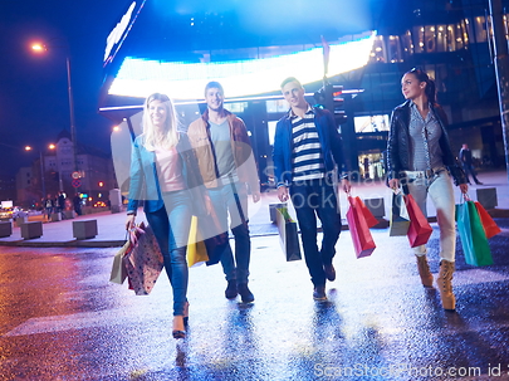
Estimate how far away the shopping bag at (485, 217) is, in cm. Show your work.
Endpoints: (476, 201), (489, 238)
Physical span ≈ 35.9 cm
Apparent span = √((489 − 476)² + (238 − 201)²) = 39 px
Focal length ≈ 460 px
Distance from the camera = focal length × physical span ÷ apparent span = 460 × 35.9 ÷ 39 = 423.4 cm
